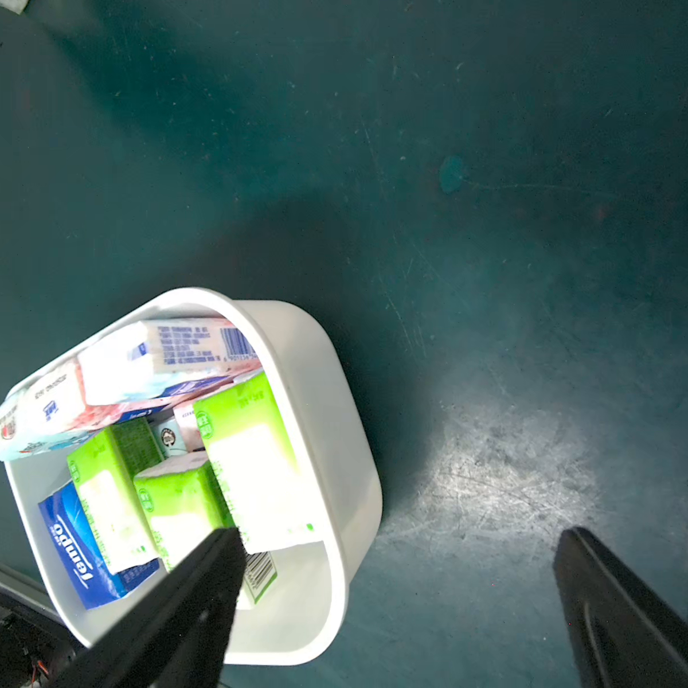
Should the end effector go left or right so it's aligned with the pocket tissue packet @ (x=101, y=586)? left
how far do the fingers have to go forward to get to the pocket tissue packet @ (x=101, y=586)
Answer in cm. Just the number. 8.9
For alignment with the white storage box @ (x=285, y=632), is a left correction of the hand required? Return a boolean. True
